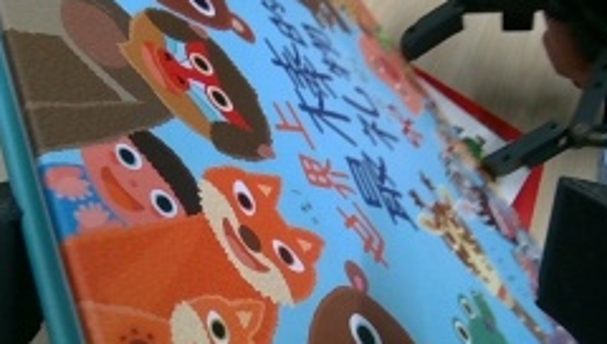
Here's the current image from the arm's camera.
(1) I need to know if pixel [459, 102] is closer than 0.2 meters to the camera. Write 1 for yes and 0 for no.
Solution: 0
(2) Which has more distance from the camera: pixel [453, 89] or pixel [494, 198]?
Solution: pixel [453, 89]
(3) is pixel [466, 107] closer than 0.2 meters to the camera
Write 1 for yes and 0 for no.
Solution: 0
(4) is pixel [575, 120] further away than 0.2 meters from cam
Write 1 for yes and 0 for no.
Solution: 1
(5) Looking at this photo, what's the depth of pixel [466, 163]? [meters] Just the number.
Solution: 0.285
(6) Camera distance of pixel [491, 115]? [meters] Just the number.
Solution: 0.365
